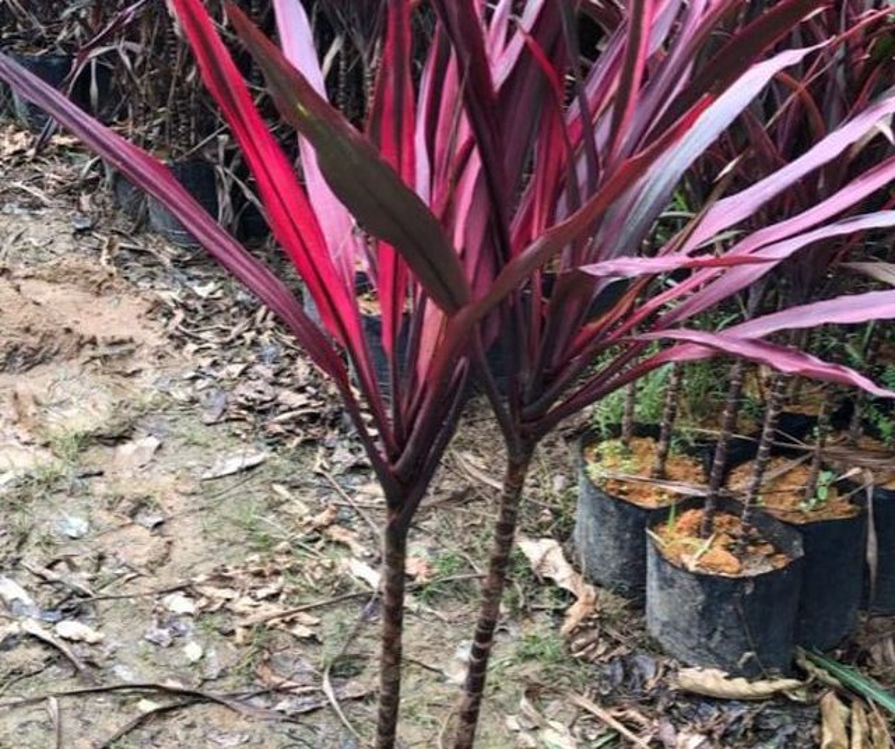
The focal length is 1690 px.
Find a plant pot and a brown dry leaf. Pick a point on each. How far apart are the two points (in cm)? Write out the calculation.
Plant pot: pixel (822, 554), depth ≈ 228.3 cm
Brown dry leaf: pixel (732, 685), depth ≈ 220.5 cm
Difference in the image plane ≈ 21.2 cm
Depth difference = 228.3 - 220.5 = 7.8 cm
Distance = sqrt(difference in the image plane^2 + depth difference^2) = sqrt(21.2^2 + 7.8^2) = 22.6 cm
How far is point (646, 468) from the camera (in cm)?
244.0
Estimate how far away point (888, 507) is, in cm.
233.7
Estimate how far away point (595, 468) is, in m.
2.427
